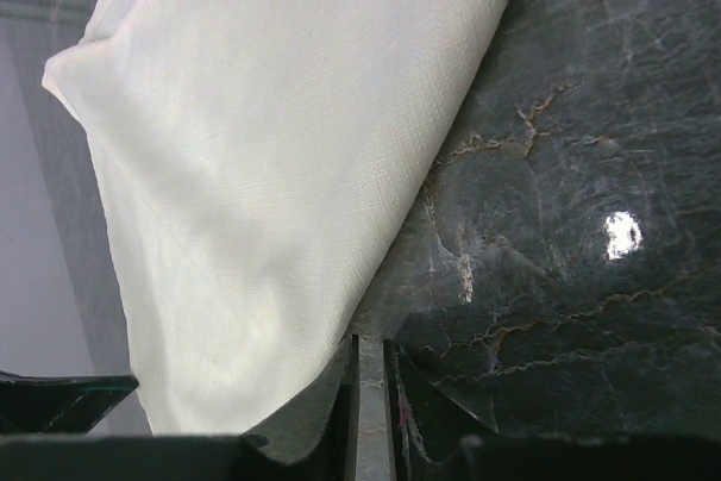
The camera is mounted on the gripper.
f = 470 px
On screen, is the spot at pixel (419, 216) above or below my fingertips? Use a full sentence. In the image, the spot at pixel (419, 216) is above the fingertips.
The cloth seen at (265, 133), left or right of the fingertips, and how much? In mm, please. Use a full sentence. The lateral move that lines the hand up with the cloth seen at (265, 133) is 39 mm to the left.
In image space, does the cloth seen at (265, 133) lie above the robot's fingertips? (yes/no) Yes.
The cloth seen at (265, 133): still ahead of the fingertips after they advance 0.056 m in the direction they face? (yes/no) Yes.
